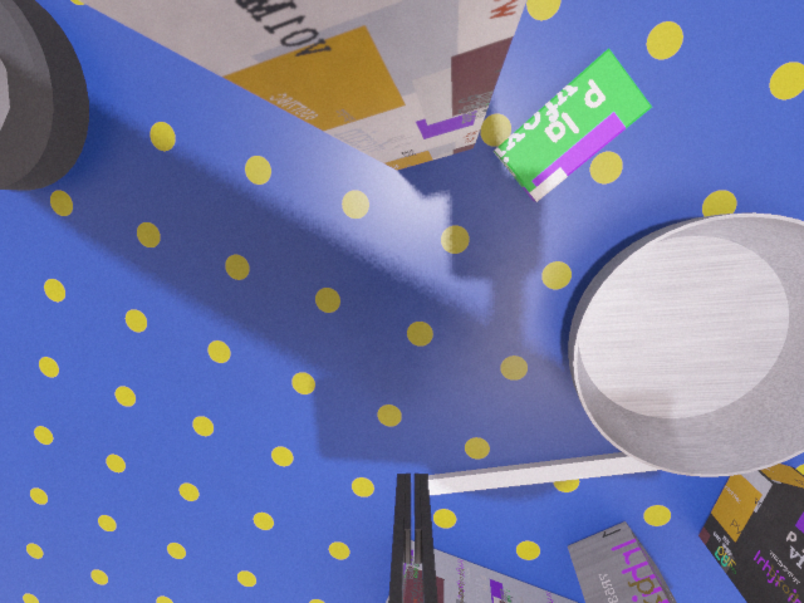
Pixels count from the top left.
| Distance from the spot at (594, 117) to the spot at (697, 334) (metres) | 0.10 m |
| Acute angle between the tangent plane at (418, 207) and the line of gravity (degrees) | 90° |
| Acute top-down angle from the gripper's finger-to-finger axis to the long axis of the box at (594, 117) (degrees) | 41° |
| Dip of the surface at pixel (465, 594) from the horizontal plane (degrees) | 90° |
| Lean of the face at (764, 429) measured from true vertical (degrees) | 17° |
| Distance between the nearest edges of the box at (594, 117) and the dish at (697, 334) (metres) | 0.04 m |
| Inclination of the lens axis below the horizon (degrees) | 74° |
